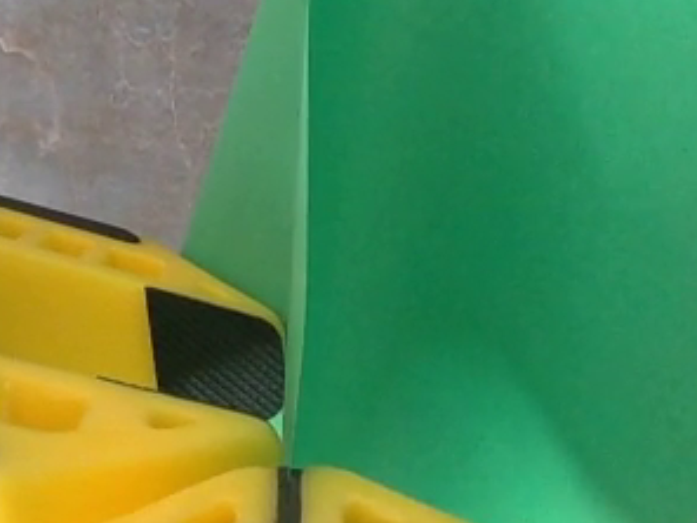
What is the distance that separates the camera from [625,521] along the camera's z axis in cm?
10.7

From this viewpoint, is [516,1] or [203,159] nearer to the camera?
[516,1]

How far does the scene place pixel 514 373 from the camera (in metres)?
0.115

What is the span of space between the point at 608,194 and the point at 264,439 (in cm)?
4.7

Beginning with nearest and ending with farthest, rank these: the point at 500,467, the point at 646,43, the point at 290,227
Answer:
the point at 646,43 < the point at 500,467 < the point at 290,227

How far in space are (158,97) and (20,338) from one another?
52 mm

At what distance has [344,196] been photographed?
12.9 centimetres

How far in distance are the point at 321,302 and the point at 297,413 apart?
1.6cm

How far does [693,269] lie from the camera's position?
98 mm

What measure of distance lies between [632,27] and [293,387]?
69mm

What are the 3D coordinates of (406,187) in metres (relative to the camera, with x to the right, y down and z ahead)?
(0.008, -0.010, 0.124)

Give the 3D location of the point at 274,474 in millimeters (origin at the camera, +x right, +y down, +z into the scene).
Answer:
(-7, 20, 89)

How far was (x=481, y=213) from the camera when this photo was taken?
0.116 meters

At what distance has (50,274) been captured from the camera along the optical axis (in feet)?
0.458

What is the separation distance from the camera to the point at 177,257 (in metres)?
0.158

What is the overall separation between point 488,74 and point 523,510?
0.053 m

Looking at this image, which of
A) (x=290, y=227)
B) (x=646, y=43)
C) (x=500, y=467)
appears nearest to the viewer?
(x=646, y=43)

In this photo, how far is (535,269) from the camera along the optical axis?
0.111 m

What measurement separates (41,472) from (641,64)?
0.239ft

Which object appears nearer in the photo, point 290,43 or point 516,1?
point 516,1

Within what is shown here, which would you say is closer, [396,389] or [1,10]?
[396,389]

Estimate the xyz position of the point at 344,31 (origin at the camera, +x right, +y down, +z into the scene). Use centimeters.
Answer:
(-0.1, -3.2, 12.8)

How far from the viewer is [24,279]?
140mm
